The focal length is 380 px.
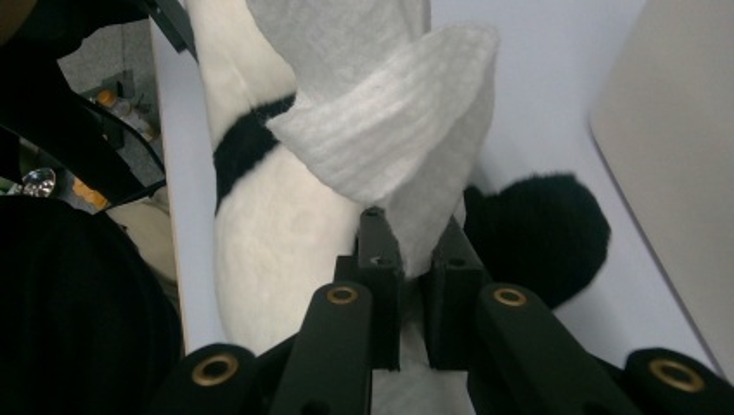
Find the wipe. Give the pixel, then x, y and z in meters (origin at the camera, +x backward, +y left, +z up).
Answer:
(390, 130), at (-0.083, -0.005, 0.017)

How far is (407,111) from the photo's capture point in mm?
82

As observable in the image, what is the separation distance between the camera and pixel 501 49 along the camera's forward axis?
0.30 metres

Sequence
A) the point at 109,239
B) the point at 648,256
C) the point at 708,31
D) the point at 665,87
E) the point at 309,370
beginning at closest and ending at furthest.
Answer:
1. the point at 309,370
2. the point at 708,31
3. the point at 665,87
4. the point at 648,256
5. the point at 109,239

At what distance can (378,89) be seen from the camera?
0.268 ft

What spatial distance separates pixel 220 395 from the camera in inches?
1.98

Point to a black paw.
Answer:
[537,234]

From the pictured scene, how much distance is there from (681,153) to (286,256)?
192 mm

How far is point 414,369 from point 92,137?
572mm

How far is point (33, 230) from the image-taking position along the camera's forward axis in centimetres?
34.2

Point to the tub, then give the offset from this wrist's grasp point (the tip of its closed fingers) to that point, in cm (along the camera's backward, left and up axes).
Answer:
[682, 173], offset (-7.0, -14.6, 2.5)

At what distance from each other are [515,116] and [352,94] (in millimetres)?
227

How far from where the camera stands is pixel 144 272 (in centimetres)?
36.5

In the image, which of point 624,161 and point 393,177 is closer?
point 393,177

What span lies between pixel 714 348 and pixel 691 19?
0.16m

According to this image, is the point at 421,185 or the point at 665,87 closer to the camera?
the point at 421,185

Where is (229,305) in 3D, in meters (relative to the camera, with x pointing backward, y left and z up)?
(-0.142, 0.052, -0.036)

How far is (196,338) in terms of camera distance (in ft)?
0.82

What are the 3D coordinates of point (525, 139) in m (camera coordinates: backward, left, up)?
(-0.268, -0.114, 0.050)

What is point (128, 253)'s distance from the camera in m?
0.37
